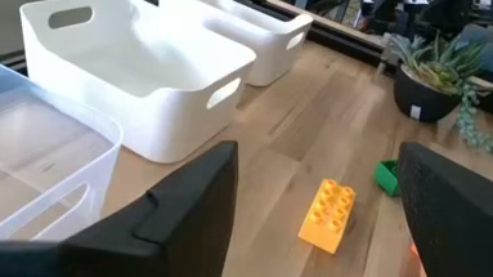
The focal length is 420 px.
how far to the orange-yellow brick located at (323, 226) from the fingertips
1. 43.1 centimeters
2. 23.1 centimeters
2. 23.1 centimeters
